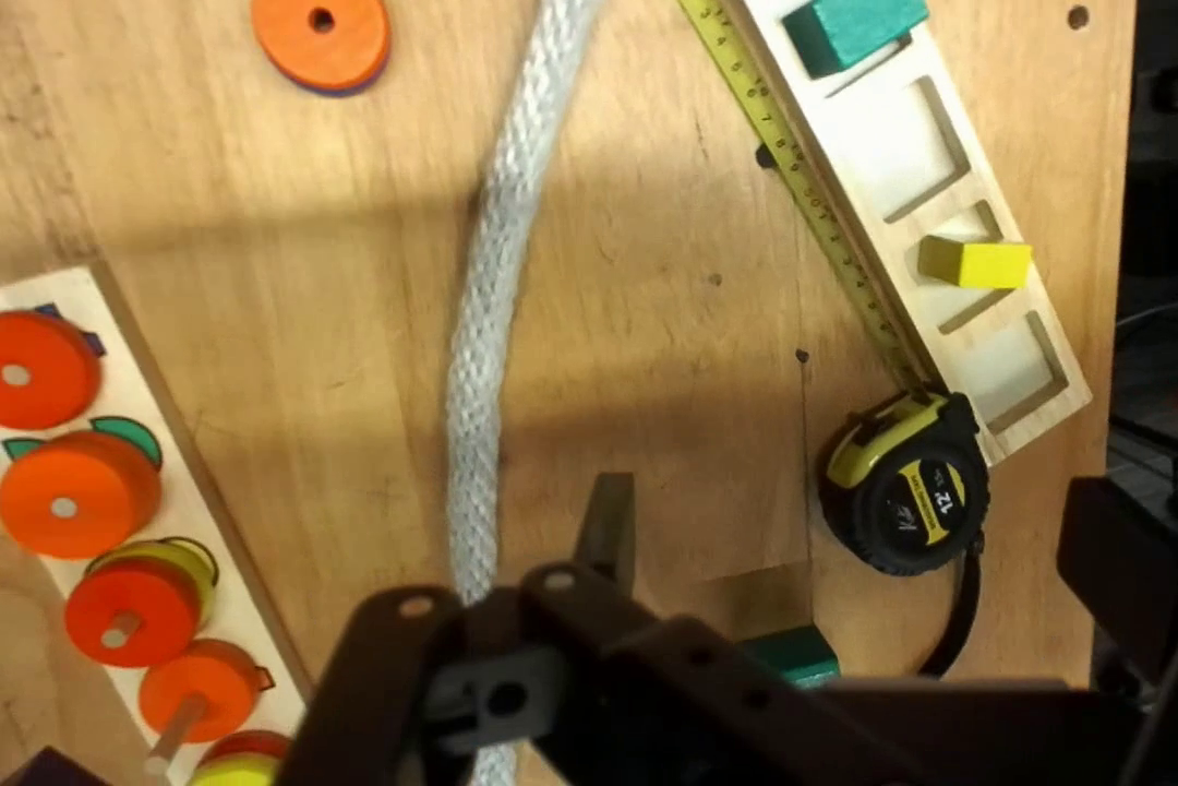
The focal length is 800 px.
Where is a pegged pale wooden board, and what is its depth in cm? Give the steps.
Position in the image: (121, 383)
Edge pixels: (52, 579), (207, 497)
Span in the image = √((207 − 52)² + (579 − 497)²) = 175 px
Real span ≈ 5.6 cm
Depth = focal length × real span / span in the image = 800 × 5.6 / 175 = 25.6 cm
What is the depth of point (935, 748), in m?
0.086
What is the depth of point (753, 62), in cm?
27.3
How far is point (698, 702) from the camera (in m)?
0.084
